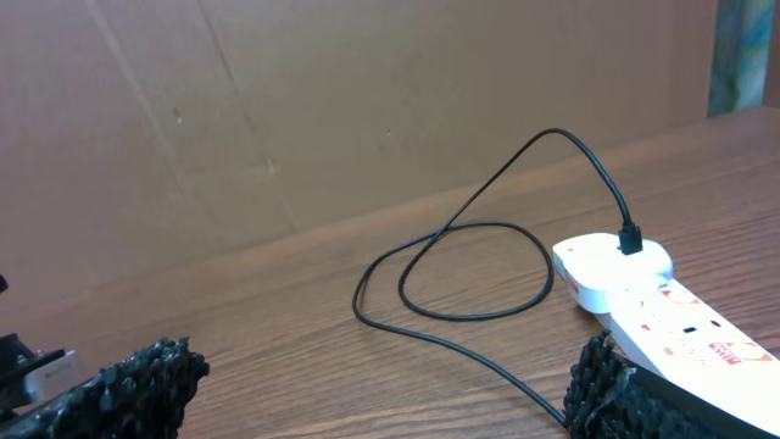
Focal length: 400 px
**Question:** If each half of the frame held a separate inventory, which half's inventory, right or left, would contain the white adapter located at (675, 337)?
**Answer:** right

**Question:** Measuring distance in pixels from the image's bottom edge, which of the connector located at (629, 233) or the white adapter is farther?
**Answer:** the connector

